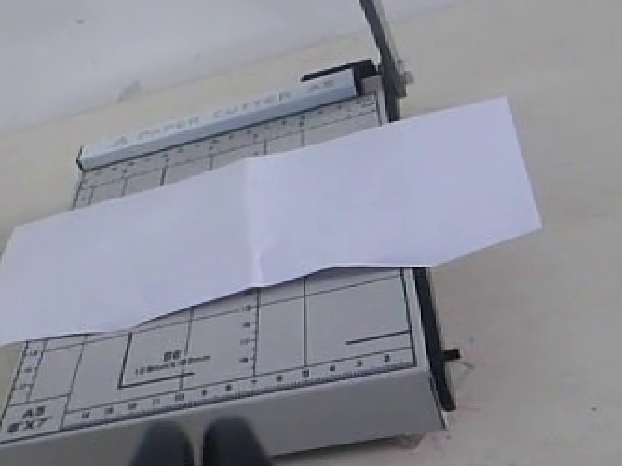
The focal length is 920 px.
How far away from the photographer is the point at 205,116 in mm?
506

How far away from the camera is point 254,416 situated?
339 millimetres

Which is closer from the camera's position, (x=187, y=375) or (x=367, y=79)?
(x=187, y=375)

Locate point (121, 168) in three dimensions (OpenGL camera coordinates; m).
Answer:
(-0.105, 0.036, -0.502)

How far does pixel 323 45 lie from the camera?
2.083 ft

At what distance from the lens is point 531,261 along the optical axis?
1.336 ft

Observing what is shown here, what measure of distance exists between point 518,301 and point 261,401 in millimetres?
122

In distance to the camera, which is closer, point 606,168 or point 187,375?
point 187,375

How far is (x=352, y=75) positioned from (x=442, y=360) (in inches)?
8.00

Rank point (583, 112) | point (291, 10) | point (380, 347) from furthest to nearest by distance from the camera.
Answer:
point (291, 10) → point (583, 112) → point (380, 347)

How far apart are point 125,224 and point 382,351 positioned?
0.17 m

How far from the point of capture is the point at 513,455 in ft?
1.09

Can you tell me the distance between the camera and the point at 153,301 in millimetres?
395

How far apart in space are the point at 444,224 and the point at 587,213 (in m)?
0.08

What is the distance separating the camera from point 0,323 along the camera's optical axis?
421 millimetres

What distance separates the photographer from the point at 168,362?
1.194 ft

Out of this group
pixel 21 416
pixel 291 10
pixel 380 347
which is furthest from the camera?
pixel 291 10

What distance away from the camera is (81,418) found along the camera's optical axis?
35.2 centimetres

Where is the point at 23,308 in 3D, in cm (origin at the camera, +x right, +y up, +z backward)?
(-13.6, -3.6, -42.4)

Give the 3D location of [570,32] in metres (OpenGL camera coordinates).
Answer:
(0.145, 0.113, -0.547)

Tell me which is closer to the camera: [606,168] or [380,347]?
[380,347]

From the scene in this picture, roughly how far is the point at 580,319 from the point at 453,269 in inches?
2.45

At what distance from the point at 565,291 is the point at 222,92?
1.025ft
